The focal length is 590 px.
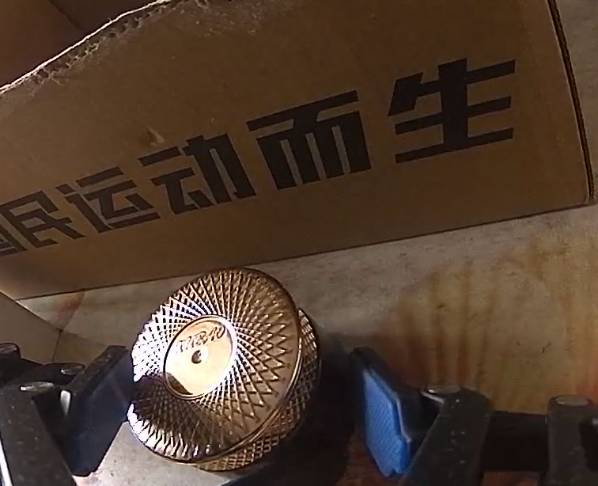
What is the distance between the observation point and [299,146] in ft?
0.54

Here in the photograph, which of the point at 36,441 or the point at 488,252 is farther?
the point at 488,252

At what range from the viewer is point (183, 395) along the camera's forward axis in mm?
133

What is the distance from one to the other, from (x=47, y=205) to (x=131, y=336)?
0.07 meters

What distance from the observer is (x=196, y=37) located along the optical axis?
133mm

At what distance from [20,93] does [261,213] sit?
8.7cm

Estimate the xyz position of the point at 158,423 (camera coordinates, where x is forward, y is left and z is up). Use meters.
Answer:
(0.132, 0.032, -0.043)

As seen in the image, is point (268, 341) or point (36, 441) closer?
point (36, 441)

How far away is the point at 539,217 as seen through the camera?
18.1 centimetres

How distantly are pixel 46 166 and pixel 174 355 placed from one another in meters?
0.09

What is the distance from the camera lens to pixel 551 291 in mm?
166

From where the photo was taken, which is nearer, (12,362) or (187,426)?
(187,426)

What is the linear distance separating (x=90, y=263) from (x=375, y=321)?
0.13m

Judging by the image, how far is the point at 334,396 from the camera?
0.14 meters

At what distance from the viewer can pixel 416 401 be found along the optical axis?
0.10m

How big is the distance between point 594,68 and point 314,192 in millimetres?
121

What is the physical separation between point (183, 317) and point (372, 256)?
84 millimetres

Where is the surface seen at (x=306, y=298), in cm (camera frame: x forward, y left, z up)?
(21.0, -0.3, -2.0)

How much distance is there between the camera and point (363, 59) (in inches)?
5.30

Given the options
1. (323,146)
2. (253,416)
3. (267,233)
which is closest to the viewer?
(253,416)

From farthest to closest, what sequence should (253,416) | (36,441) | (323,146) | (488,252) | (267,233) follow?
(267,233) → (488,252) → (323,146) → (253,416) → (36,441)

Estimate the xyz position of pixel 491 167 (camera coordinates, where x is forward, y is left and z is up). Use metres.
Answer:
(0.162, -0.055, 0.021)

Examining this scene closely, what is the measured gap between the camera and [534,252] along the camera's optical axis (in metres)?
0.18
